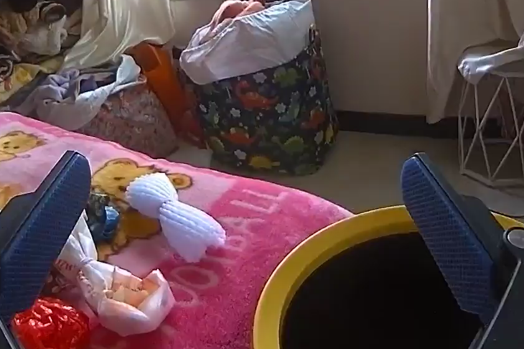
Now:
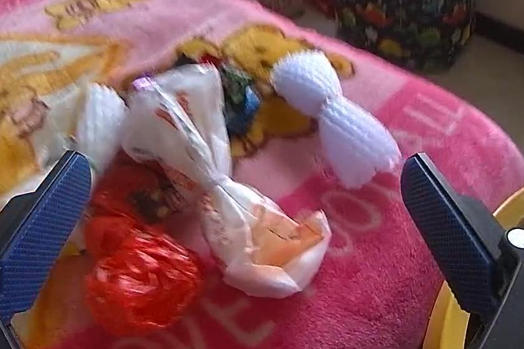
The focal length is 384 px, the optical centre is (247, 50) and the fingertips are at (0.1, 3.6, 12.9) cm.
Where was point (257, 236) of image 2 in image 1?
[115, 288]
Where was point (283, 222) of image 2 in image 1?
[132, 280]
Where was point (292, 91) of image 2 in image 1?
[139, 202]
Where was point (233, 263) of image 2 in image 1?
[99, 305]
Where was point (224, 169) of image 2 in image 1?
[91, 255]
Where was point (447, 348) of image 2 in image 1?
out of view
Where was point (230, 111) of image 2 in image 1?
[96, 222]
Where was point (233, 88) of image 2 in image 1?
[95, 205]
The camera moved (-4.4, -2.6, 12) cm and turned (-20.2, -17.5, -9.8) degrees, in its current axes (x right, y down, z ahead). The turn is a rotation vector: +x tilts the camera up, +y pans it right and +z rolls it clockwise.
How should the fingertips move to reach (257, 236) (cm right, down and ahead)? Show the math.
Same point in image 1: (115, 288)
Lens distortion: too large to triangulate
Depth by eye ≈ 18.2 cm
Right of the camera ≈ 0.5 cm
Down from the camera ≈ 9.7 cm
From the fingertips = (right, down, depth) − fingertips = (0.5, 9.7, 18.2) − (0.1, 3.6, 12.9) = (0.4, 6.1, 5.3) cm
Between the fingers? no
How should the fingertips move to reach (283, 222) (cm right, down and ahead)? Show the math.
Same point in image 1: (132, 280)
Lens distortion: too large to triangulate
Depth by eye ≈ 19.6 cm
Right of the camera ≈ 2.0 cm
Down from the camera ≈ 9.5 cm
From the fingertips = (right, down, depth) − fingertips = (2.0, 9.5, 19.6) − (0.1, 3.6, 12.9) = (1.9, 5.9, 6.7) cm
Between the fingers? no
